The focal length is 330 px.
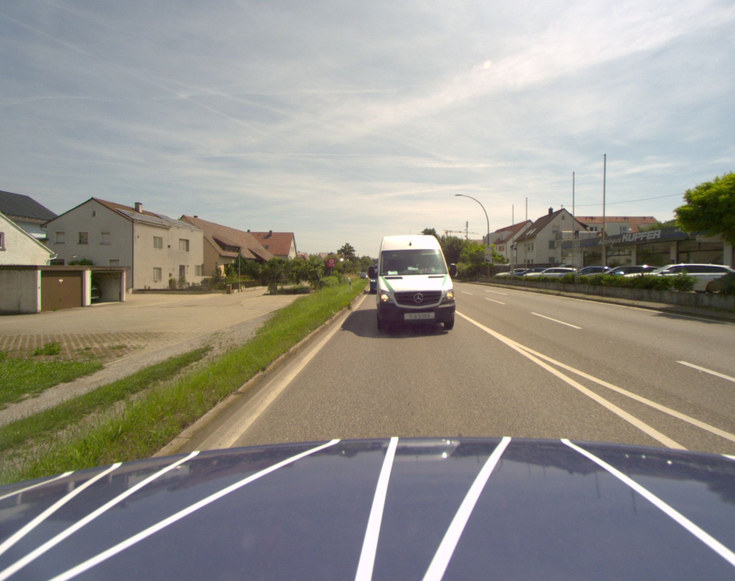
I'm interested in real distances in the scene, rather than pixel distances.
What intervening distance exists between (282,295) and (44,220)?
29.0 metres

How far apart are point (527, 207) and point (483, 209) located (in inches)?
365

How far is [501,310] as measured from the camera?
12569 mm

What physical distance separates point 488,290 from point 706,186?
15.1 m

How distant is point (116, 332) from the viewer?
1282 centimetres

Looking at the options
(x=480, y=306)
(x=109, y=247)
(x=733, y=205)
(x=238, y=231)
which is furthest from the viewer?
(x=238, y=231)

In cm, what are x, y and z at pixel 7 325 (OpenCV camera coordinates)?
(-1534, 143, 1582)

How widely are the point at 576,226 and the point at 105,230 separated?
63.8 metres

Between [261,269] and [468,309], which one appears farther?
[261,269]

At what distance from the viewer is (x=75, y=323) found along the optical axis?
618 inches

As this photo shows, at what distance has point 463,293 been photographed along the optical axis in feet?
68.9

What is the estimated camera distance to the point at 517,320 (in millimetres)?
10088

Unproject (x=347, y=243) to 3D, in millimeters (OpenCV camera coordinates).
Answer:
(-4039, -11031, 76930)

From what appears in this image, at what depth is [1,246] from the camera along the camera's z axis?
23848 millimetres

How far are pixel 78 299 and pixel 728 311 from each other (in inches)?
1204

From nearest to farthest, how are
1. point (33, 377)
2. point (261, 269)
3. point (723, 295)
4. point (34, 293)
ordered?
point (33, 377)
point (723, 295)
point (34, 293)
point (261, 269)

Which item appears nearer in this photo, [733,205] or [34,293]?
[733,205]

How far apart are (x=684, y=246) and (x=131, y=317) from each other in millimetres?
37134

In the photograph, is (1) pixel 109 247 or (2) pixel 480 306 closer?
(2) pixel 480 306

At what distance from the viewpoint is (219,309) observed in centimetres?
2058

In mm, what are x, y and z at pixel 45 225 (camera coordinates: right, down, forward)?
(-34229, -7121, 38476)

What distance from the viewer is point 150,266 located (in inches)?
1438

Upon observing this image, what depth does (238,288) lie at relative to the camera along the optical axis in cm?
3726
